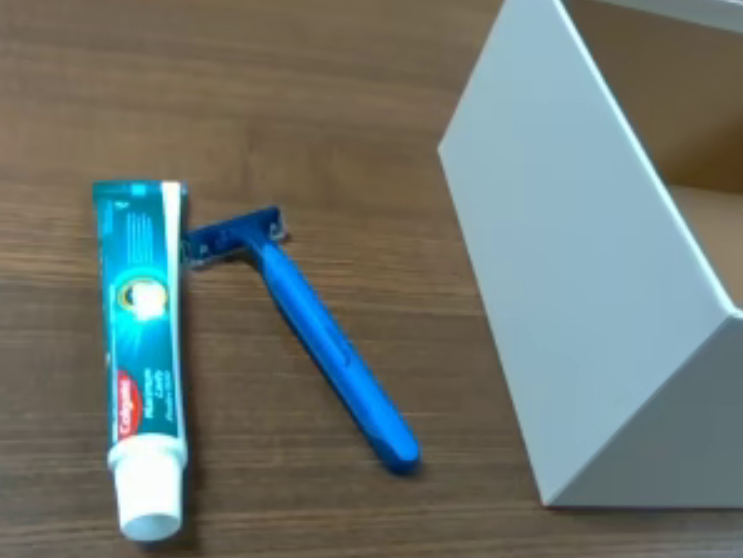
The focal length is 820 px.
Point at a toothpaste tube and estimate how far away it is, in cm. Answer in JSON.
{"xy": [138, 206], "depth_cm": 28.9}
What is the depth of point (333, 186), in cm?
34.6
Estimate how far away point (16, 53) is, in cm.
34.7
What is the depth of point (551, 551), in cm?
25.6
